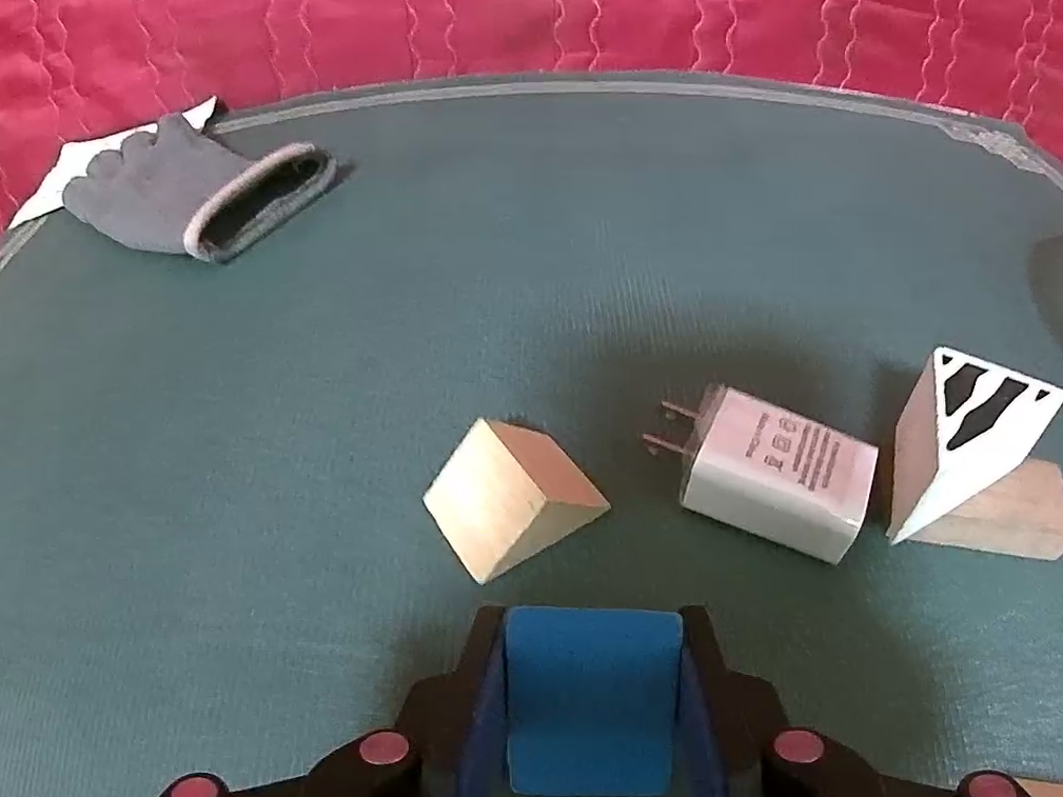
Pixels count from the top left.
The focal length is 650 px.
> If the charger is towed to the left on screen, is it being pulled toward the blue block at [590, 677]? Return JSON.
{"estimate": "yes"}
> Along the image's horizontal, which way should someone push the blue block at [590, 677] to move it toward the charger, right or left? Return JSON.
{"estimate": "right"}
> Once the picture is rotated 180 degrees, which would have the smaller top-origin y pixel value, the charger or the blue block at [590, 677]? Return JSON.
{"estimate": "the blue block"}
